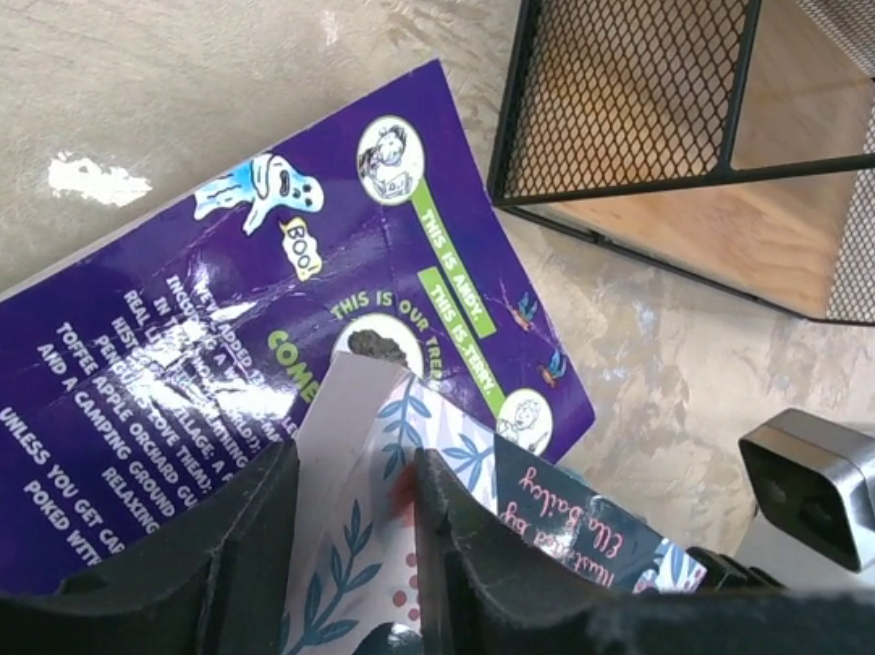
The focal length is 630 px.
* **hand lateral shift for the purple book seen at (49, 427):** Left: 2.4 in.
